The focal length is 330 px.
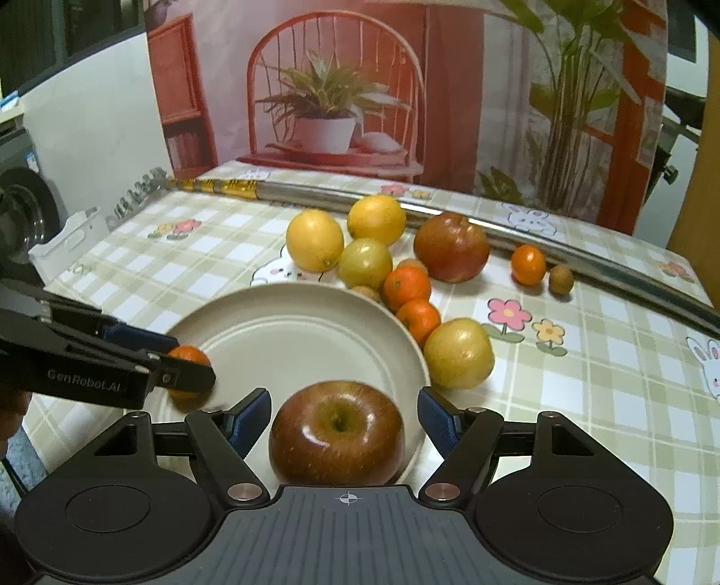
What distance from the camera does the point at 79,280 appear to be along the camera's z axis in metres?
0.35

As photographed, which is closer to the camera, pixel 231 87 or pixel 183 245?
pixel 183 245

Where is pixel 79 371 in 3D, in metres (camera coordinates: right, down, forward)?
(-0.108, 0.023, 0.103)

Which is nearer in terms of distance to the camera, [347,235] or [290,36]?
[347,235]

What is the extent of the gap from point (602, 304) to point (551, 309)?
0.232ft

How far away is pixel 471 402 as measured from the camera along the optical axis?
211 mm

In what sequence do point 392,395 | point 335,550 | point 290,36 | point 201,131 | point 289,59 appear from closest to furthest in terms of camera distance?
point 335,550
point 392,395
point 290,36
point 289,59
point 201,131

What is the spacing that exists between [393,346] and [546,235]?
0.29 meters

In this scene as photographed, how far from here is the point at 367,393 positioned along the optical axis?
14.5cm

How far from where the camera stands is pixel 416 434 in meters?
0.18

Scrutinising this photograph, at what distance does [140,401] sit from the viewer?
13.1cm

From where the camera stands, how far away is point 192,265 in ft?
1.15

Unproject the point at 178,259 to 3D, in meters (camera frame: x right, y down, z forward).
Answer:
(-0.201, -0.065, 0.363)

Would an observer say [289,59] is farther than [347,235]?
Yes

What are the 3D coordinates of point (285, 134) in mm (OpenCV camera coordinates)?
(-145, -424, 705)

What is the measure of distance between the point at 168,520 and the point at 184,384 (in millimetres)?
150

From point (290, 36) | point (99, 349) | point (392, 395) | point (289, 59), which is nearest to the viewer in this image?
point (99, 349)

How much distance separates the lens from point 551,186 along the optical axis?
560 millimetres

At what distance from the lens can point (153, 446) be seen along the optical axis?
2.65 inches

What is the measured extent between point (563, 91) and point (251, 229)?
609 mm

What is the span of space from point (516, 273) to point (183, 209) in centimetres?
47.6

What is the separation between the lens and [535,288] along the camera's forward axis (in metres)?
0.29

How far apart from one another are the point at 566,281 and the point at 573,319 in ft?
0.12
